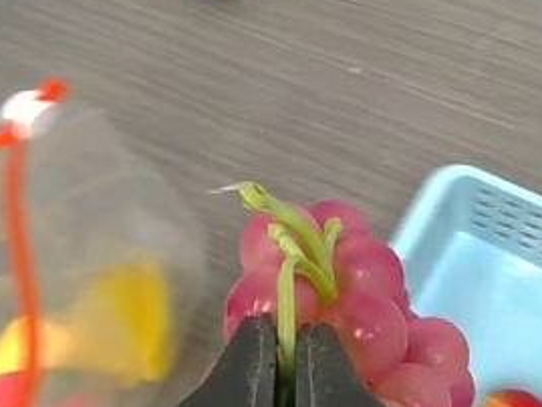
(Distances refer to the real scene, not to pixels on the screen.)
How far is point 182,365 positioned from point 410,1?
0.996 feet

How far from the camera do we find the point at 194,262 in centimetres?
53.2

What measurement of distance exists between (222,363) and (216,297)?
1.337 ft

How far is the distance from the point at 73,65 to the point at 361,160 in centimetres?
23.6

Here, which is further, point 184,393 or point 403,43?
point 403,43

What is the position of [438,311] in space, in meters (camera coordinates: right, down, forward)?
(0.104, 0.067, 0.487)

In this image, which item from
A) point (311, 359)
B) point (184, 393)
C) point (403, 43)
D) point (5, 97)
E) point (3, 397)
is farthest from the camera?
point (5, 97)

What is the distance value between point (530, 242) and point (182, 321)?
8.90 inches

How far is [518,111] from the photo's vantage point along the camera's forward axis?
0.528 metres

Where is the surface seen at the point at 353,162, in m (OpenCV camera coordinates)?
(0.056, -0.028, 0.538)

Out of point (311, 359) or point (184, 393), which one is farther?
point (184, 393)

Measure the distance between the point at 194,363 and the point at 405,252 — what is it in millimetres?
169

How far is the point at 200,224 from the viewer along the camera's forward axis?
0.543m

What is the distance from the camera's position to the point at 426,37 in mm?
562

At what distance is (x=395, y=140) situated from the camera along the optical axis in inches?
21.16

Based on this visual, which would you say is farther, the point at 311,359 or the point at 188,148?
the point at 188,148

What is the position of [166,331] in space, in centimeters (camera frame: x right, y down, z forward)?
(-5.9, 7.2, 44.6)

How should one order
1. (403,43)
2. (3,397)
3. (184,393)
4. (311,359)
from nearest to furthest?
(311,359), (3,397), (184,393), (403,43)

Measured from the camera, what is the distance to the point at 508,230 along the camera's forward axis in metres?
0.463

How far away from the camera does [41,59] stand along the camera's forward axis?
24.38 inches

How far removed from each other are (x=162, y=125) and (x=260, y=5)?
118 mm

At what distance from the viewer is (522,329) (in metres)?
0.472

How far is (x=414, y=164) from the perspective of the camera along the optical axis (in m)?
0.529
